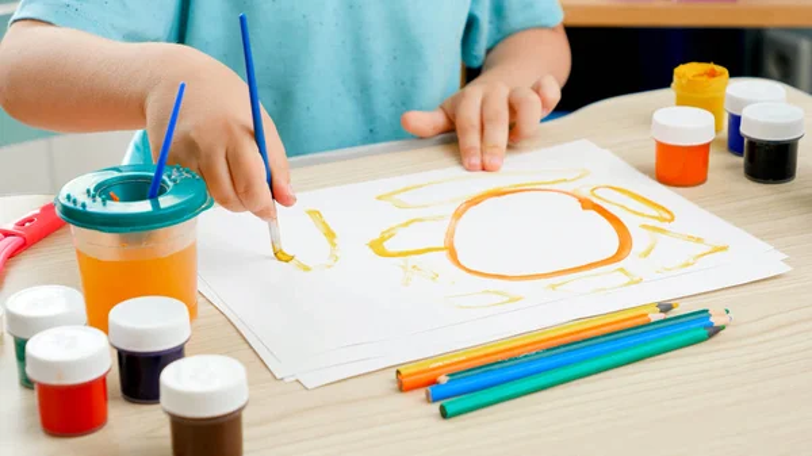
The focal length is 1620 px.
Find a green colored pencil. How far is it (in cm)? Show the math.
Position in the image: (573, 372)
Opposite edges: (440, 413), (724, 326)
Span in pixels = √((724 − 440)² + (413 − 326)²) = 297 px
Actual span ≈ 14.4 cm
Distance from the camera = focal length × actual span / span in pixels = 1620 × 14.4 / 297 = 78.5 cm
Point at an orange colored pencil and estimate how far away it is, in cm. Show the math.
Position in the image: (520, 351)
Opposite edges: (398, 383), (661, 313)
Span in pixels = √((661 − 398)² + (383 − 313)²) = 272 px
Actual span ≈ 13.1 cm
Distance from the camera = focal length × actual span / span in pixels = 1620 × 13.1 / 272 = 78.0 cm
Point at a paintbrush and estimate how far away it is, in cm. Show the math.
Position in the image: (261, 133)
Opposite edges: (242, 14), (280, 260)
Span in pixels = √((280 − 242)² + (260 − 14)²) = 249 px
Actual span ≈ 13.7 cm
Distance from the camera = focal length × actual span / span in pixels = 1620 × 13.7 / 249 = 89.1 cm
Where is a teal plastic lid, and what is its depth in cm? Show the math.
Position in the image: (131, 199)
Opposite edges: (54, 203), (209, 195)
Span in pixels = √((209 − 54)² + (203 − 195)²) = 155 px
Actual span ≈ 7.5 cm
Distance from the camera = focal length × actual span / span in pixels = 1620 × 7.5 / 155 = 78.4 cm
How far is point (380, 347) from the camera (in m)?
0.817
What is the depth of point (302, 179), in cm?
103.7
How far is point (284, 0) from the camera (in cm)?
116.9
